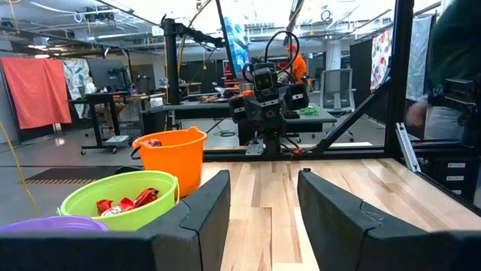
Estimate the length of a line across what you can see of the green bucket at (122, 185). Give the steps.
Actual size ≈ 14.7 cm
Edges: (64, 200), (173, 200)
Apparent size = 173 - 64 = 109 px
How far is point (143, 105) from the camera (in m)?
4.468
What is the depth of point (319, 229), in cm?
8.3
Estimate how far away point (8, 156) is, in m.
3.994
